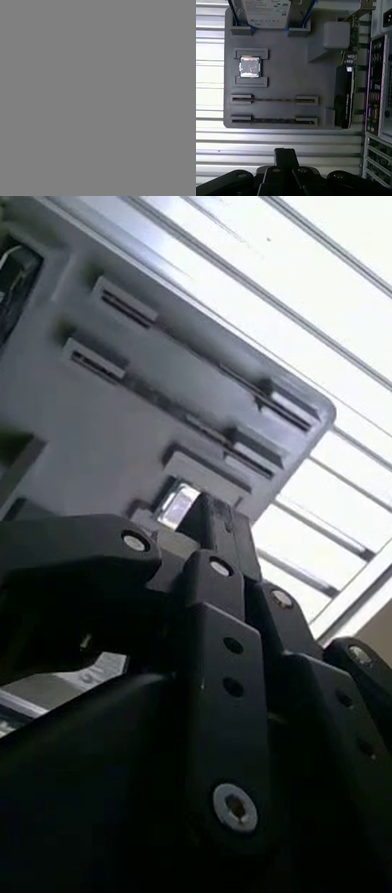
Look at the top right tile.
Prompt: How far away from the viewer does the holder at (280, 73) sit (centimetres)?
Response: About 36.6 cm.

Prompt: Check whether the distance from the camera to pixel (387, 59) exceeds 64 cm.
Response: No.

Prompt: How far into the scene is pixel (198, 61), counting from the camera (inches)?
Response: Depth: 13.9 in.

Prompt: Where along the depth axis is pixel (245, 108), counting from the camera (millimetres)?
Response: Maybe 360 mm.

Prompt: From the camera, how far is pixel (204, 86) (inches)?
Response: Somewhere near 14.1 in.

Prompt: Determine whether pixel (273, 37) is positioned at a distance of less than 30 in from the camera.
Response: Yes.

